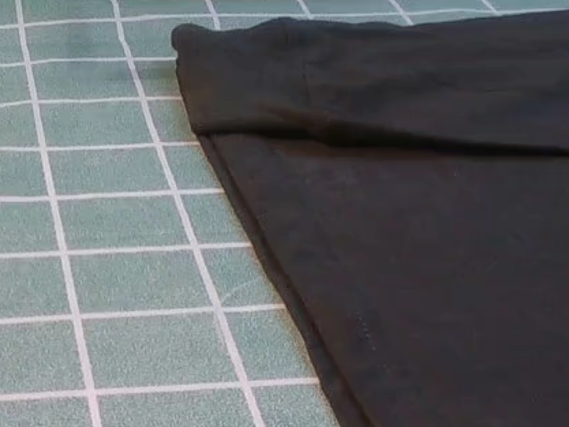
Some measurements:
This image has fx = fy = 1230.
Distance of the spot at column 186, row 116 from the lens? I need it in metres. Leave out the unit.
0.536
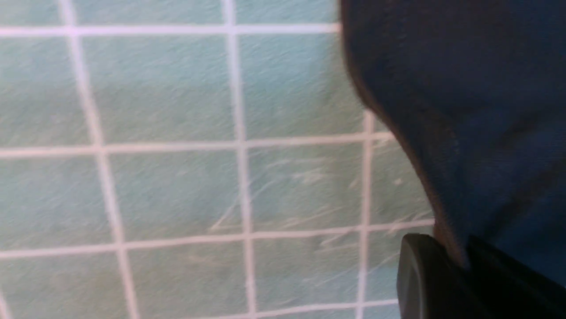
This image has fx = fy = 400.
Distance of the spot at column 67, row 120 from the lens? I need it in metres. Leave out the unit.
0.133
